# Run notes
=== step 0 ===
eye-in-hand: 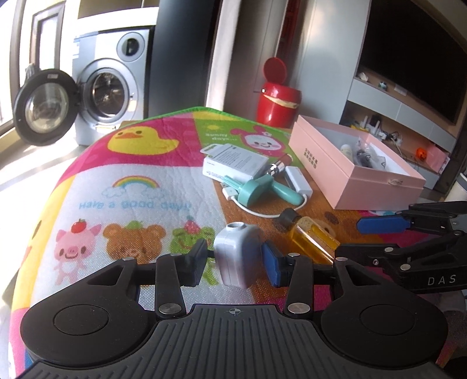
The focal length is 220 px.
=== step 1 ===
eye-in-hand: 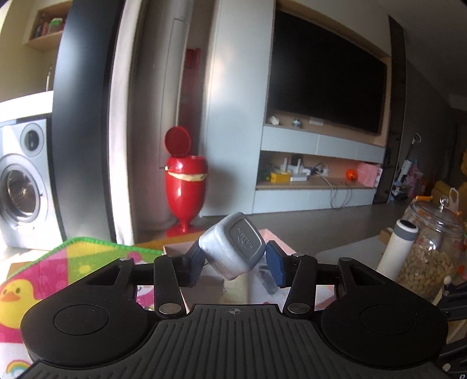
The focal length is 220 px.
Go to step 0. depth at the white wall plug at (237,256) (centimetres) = 12.8
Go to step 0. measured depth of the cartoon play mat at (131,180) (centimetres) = 24.1
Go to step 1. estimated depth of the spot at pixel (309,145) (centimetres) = 185.7
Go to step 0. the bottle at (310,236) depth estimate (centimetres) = 19.6
